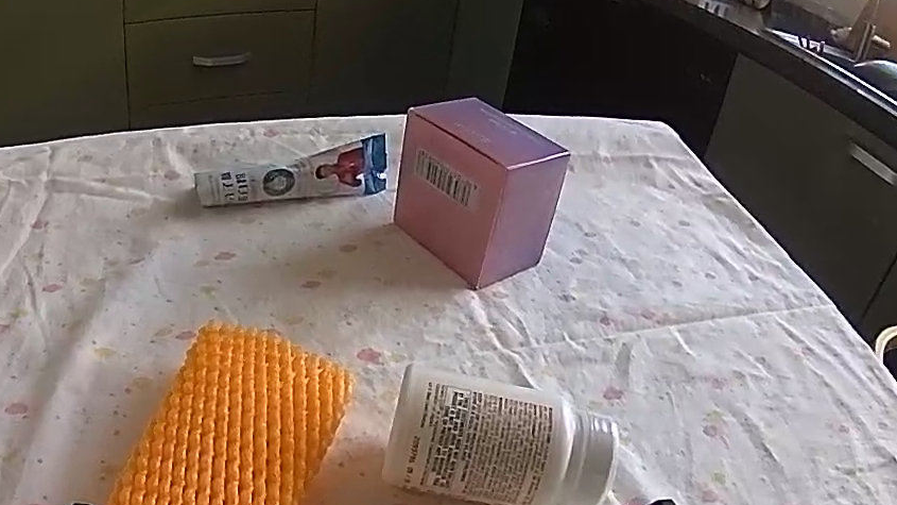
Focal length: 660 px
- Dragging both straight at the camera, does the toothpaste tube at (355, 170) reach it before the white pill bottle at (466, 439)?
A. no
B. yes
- A
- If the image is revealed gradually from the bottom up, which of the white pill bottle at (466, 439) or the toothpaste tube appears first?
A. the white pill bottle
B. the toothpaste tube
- A
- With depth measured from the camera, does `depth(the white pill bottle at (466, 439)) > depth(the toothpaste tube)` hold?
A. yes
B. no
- B
